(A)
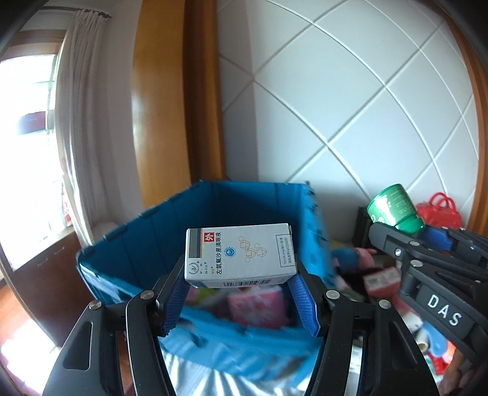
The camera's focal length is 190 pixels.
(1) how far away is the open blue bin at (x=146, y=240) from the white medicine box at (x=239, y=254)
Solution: 39.0 centimeters
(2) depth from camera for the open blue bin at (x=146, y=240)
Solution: 40.9 centimeters
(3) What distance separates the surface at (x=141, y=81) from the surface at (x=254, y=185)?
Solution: 71.5 centimeters
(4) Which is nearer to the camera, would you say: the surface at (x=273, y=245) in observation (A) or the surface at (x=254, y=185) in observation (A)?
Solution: The surface at (x=273, y=245) in observation (A)
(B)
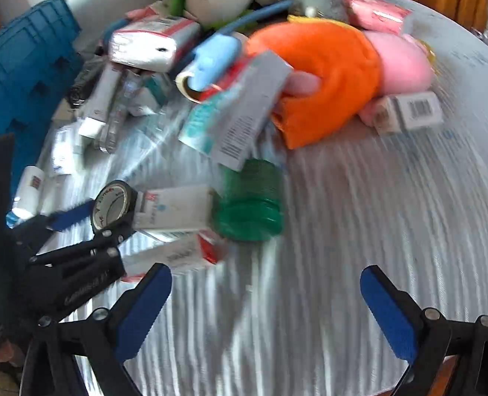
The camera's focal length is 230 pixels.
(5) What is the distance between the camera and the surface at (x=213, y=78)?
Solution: 15.1 centimeters
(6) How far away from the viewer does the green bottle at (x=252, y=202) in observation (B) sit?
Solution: 13.5 centimeters
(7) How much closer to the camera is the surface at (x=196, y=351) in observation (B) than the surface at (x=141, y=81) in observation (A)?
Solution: 49.7 centimeters
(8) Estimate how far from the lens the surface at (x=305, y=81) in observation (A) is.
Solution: 60.8 centimeters
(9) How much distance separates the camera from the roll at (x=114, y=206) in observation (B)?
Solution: 18.8 centimeters
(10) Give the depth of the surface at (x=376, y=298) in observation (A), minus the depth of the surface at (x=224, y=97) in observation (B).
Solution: 26.2 centimeters
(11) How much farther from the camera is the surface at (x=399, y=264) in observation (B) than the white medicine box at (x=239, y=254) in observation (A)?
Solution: 2.7 centimeters
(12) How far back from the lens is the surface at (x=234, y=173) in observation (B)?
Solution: 14.2 centimeters
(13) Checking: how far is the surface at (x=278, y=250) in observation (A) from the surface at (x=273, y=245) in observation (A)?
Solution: 0.4 centimeters
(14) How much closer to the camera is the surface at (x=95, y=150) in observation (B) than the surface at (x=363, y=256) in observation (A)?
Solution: 27.6 centimeters
